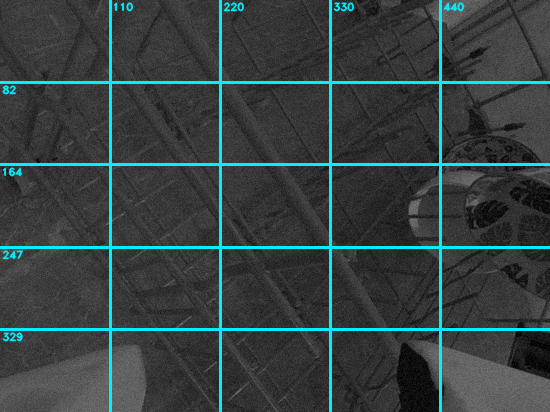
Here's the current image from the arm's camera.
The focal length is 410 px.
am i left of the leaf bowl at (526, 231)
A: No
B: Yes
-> B
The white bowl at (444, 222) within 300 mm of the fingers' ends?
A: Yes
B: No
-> B
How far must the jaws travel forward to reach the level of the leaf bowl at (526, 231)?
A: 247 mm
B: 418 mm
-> A
